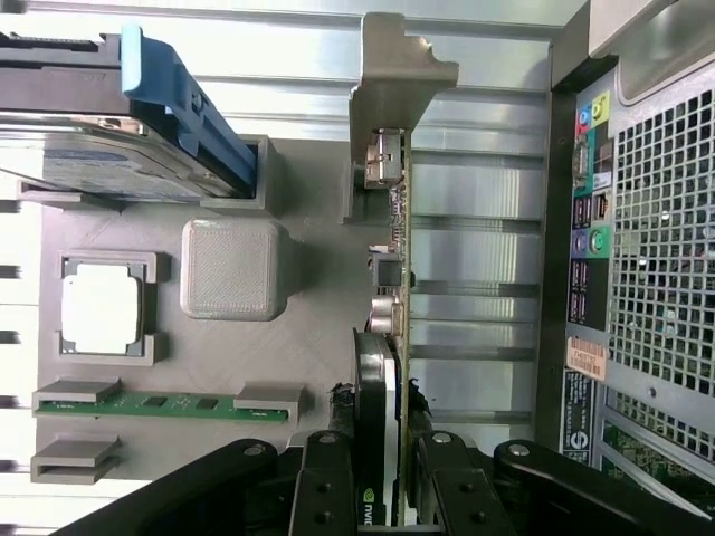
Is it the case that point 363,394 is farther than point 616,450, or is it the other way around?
point 616,450

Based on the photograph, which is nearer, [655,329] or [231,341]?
[655,329]

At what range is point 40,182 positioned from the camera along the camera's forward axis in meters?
0.206

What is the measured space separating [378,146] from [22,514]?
1.023 feet

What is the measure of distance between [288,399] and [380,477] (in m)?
0.126

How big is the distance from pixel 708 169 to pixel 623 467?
0.500 feet

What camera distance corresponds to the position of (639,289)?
0.192 metres

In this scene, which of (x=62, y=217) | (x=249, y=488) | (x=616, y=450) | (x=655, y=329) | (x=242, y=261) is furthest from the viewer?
(x=62, y=217)

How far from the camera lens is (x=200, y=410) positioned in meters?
0.241

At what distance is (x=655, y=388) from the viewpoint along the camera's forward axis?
179 millimetres

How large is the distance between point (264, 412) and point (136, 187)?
132 millimetres

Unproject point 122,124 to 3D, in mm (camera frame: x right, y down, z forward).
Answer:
(-61, -39, 114)

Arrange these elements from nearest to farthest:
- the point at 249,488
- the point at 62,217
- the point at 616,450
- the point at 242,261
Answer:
1. the point at 249,488
2. the point at 242,261
3. the point at 616,450
4. the point at 62,217

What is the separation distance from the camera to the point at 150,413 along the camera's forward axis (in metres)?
0.235

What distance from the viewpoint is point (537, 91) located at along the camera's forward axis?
26.5cm

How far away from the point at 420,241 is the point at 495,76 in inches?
4.32

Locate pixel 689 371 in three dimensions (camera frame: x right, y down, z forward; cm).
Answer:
(12.4, 3.6, 16.2)

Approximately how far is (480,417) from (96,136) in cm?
24.4

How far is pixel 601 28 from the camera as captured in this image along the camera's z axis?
203mm

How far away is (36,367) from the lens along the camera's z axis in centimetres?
26.5

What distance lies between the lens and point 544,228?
0.252 meters

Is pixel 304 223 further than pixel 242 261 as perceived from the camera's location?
Yes

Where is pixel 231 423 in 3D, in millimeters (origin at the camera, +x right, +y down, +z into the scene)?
(-74, 89, 259)
